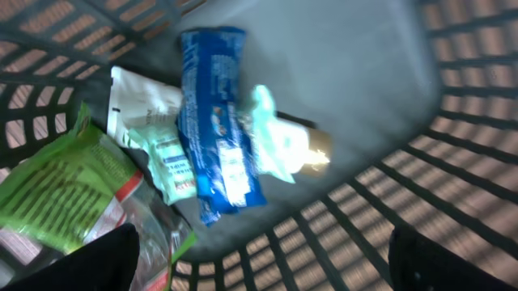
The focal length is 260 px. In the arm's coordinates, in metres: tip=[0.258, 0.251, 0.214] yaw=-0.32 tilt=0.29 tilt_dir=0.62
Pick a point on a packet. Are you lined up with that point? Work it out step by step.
Packet: at (214, 138)
Spot straight below the gripper: (232, 152)
Gap right in the image: about -0.014 m
Gap up in the image: about 0.011 m
Image right, in the arm's axes = (cos(yaw), sin(yaw)) = (cos(-0.32), sin(-0.32)) = (0.949, -0.315)
Image up, in the arm's axes = (-sin(yaw), cos(yaw)) = (0.315, 0.949)
Move = gap right * image right + gap up * image up = -0.014 * (0.949, -0.315) + 0.011 * (0.315, 0.949) = (-0.010, 0.015) m
Goal = tip + move = (0.258, 0.251) + (-0.010, 0.015) = (0.248, 0.266) m
Length of the move = sqrt((-0.010)^2 + 0.015^2) = 0.018 m
Lined up (within 0.02 m)? 0.018 < 0.02, so yes
